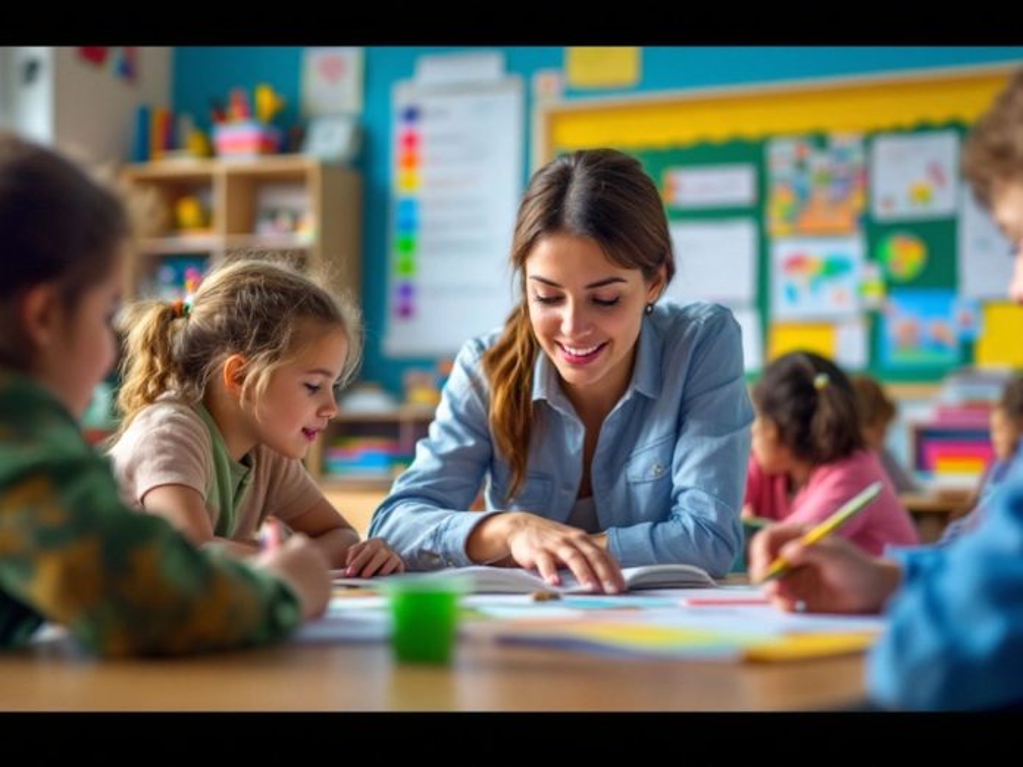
[request] Estimate how far from the lens the yellow pencil located at <826, 528> is. (in meters) Roughly is fine.
[reply] 2.0
[request] The green plastic cup located at <425, 616> is how far from the colorful printed paper located at <815, 185> (meters)? Roughly is fine.
[reply] 3.1
[request] Find the real distance, not the image one, between the open book located at <534, 582> and the yellow pencil located at <826, 528>. (in meters) Roughly is fine.
[reply] 0.4
[request] What's the camera depth reading for the green plastic cup located at <425, 616> (meters)? Roughly is fine.
[reply] 1.9
[request] Where along the depth axis is the open book located at <534, 582>, counting from the camera (meters)? Roughly is fine.
[reply] 2.2
[request] Estimate the camera's range to the colorful printed paper located at <815, 185>. (in meters) Roughly is fine.
[reply] 4.8
